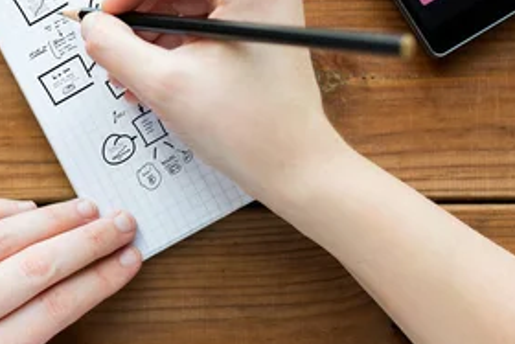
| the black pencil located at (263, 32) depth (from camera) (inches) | 22.8 |
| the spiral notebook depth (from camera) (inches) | 27.4 |
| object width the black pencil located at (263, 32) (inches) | 0.2 |
